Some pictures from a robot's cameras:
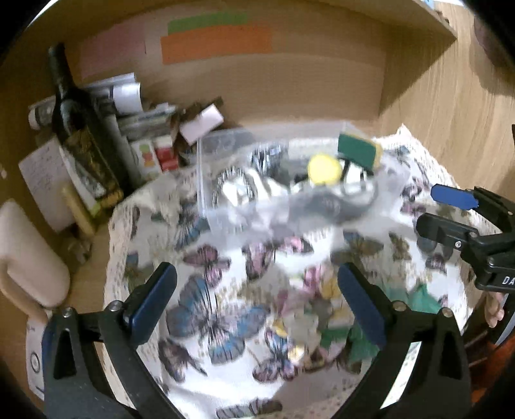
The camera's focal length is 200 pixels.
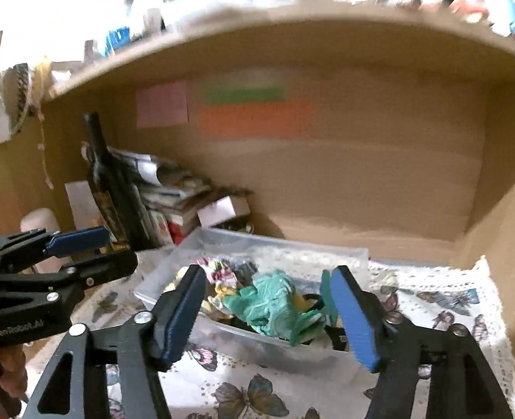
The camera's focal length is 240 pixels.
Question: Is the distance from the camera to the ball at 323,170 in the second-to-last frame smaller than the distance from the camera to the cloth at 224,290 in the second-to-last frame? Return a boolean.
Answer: False

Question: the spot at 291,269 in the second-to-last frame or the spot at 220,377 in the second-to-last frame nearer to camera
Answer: The spot at 220,377 in the second-to-last frame.

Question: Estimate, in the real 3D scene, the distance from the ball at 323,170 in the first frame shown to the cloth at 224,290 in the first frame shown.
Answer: 7.4 inches.

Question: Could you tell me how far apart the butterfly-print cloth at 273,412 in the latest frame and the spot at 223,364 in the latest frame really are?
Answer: 3.3 inches.

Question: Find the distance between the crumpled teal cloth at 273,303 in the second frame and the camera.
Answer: 8.7 inches.

